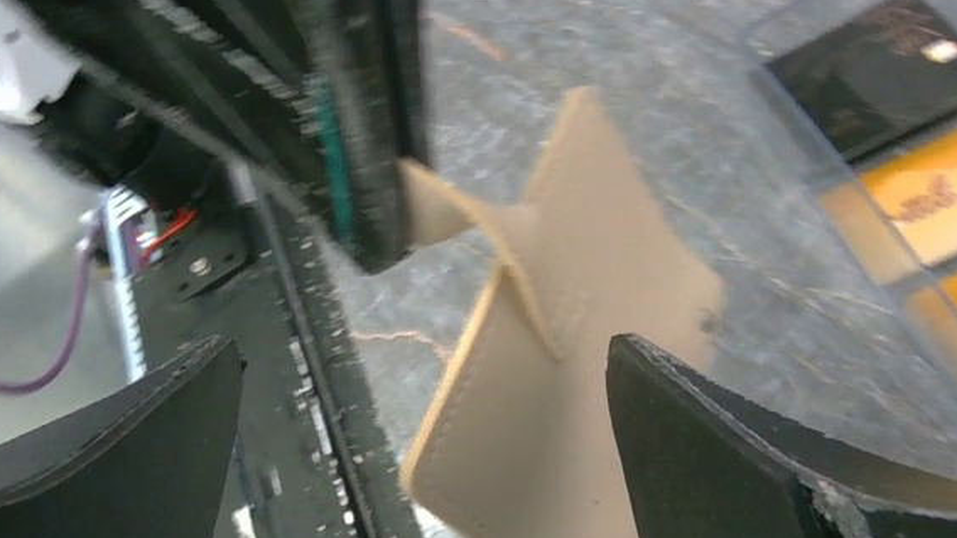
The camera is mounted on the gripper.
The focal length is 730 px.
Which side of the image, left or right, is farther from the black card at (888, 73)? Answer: left
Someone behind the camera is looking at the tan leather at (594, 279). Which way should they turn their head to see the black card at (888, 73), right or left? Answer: right
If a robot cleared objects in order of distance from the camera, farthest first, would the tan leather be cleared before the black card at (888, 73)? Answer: no
